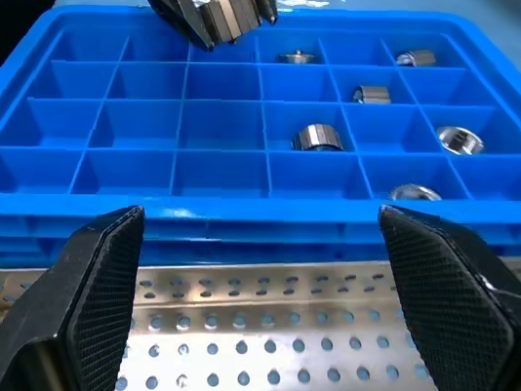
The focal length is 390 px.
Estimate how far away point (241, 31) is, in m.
0.191
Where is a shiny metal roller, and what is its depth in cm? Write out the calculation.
Location: (315, 136)
Edge pixels: (294, 137), (340, 137)
Apparent size = 340 − 294 = 46 px
Physical size ≈ 2.9 cm
Distance = focal length × physical size / apparent size = 390 × 2.9 / 46 = 24.6 cm
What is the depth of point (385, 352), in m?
0.196
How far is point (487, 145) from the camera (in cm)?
27.0
